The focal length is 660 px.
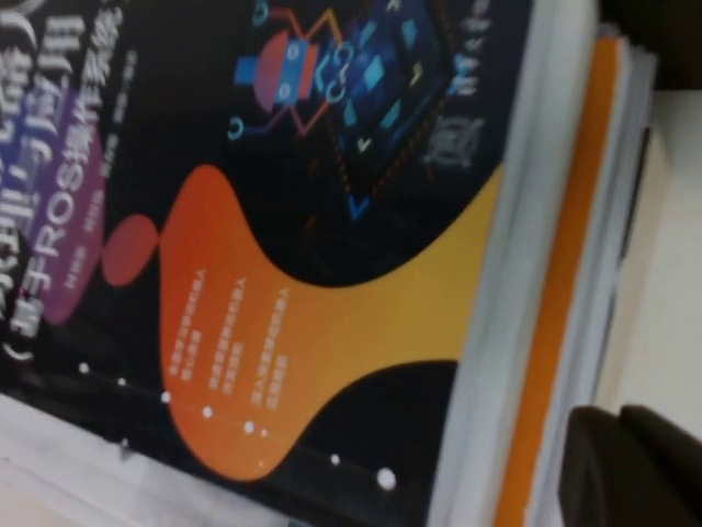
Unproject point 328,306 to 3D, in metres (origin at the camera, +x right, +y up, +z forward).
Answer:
(-0.006, -0.009, 0.199)

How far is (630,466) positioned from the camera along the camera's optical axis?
0.09 metres

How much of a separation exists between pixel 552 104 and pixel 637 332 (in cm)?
10.0

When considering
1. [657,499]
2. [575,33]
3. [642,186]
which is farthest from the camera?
[642,186]

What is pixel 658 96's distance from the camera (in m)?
0.26

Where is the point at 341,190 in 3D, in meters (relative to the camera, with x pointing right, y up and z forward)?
(-0.002, 0.027, 0.203)

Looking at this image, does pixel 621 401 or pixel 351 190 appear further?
pixel 621 401

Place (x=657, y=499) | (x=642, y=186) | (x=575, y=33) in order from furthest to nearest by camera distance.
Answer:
(x=642, y=186) > (x=575, y=33) > (x=657, y=499)

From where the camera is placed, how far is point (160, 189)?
0.24 metres

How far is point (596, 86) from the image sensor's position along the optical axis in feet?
0.64

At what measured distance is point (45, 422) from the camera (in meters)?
0.25

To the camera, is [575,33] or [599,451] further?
[575,33]

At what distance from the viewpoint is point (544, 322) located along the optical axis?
7.47 inches

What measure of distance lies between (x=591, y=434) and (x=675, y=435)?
0.01 m

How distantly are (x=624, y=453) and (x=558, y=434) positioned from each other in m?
0.10

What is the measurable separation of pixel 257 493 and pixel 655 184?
169 millimetres

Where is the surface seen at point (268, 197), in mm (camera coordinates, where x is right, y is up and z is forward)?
(-26, 26, 216)

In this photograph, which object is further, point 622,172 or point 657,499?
point 622,172

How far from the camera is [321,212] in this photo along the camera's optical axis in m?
0.20

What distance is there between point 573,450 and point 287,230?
0.395 feet

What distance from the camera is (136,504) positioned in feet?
0.76

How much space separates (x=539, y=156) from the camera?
0.19 metres
